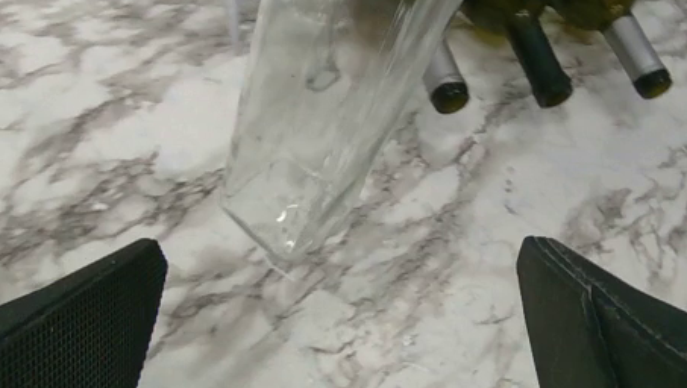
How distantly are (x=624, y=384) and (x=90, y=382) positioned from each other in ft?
0.277

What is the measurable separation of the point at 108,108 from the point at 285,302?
0.190 metres

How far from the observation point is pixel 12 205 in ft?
1.382

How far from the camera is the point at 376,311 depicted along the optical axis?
1.400ft

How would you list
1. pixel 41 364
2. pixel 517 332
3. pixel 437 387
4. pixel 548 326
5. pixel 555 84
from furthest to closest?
pixel 555 84 → pixel 517 332 → pixel 437 387 → pixel 548 326 → pixel 41 364

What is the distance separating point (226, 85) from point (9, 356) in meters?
0.425

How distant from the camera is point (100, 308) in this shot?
0.381ft

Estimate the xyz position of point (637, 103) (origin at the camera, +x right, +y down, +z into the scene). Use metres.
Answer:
(0.260, -0.080, 0.565)

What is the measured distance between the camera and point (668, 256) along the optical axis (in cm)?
48.7

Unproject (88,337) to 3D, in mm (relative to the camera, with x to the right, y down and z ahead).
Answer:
(-42, 24, 111)

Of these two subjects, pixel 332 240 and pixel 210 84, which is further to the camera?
pixel 210 84

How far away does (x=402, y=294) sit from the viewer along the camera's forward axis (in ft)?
1.429

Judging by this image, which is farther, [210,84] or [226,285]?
[210,84]

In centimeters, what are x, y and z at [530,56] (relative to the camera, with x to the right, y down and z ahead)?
(14.6, -10.7, 50.3)

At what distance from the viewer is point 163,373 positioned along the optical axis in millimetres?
385

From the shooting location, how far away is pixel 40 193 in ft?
1.408

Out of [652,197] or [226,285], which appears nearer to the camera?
[226,285]

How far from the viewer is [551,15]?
1.980ft

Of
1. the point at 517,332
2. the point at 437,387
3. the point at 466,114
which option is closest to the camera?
the point at 437,387

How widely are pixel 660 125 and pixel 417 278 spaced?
0.278 m

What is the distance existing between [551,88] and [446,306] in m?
0.185

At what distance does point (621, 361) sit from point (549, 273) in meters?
0.036

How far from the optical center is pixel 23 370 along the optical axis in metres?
0.090
